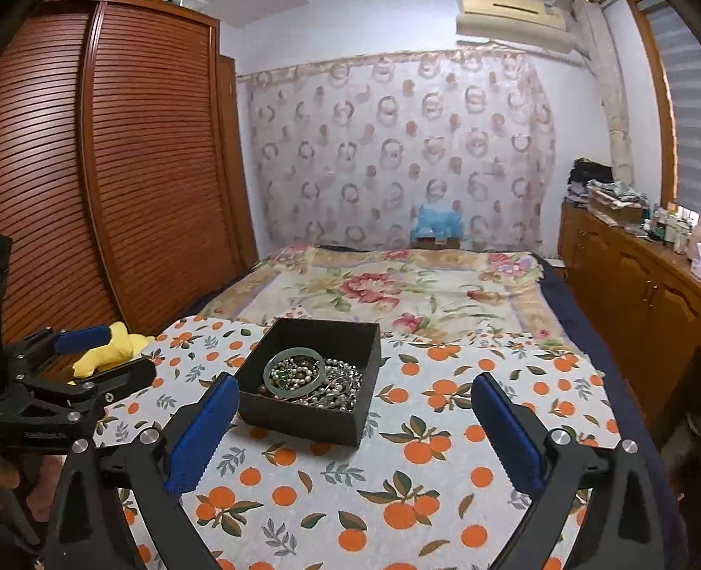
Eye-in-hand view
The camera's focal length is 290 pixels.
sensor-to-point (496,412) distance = 8.3 centimeters
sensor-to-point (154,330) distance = 87.7 centimeters
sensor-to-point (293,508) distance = 18.1 centimeters
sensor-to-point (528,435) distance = 6.4 centimeters
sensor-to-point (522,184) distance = 168.2 centimeters
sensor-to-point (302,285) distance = 125.6 centimeters
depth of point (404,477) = 20.1 centimeters
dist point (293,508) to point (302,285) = 110.4 centimeters
